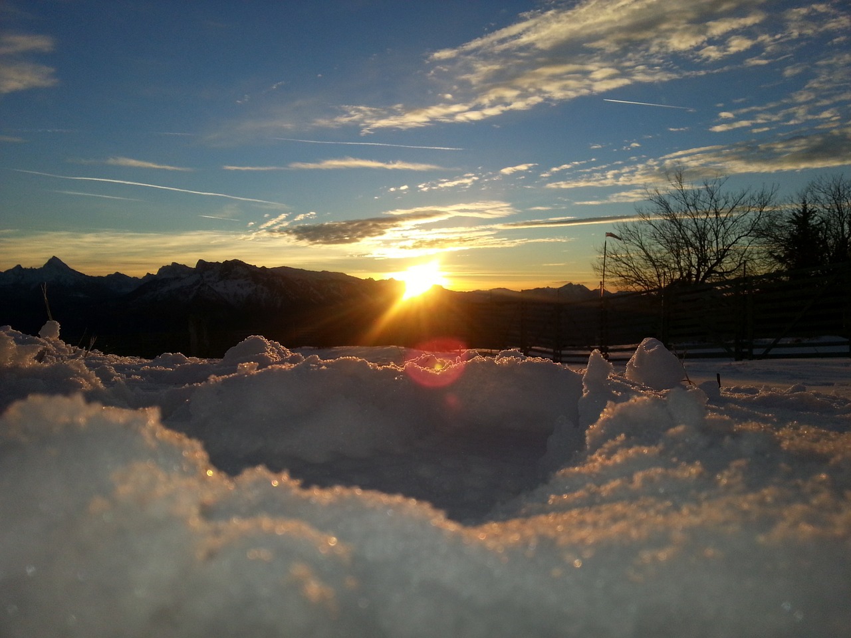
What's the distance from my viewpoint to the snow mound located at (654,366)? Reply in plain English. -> Roughly 74.7 centimetres.
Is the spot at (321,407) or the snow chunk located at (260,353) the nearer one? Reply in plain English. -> The spot at (321,407) is in front.
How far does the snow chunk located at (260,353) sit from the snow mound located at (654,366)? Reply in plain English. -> Approximately 43.6 centimetres.
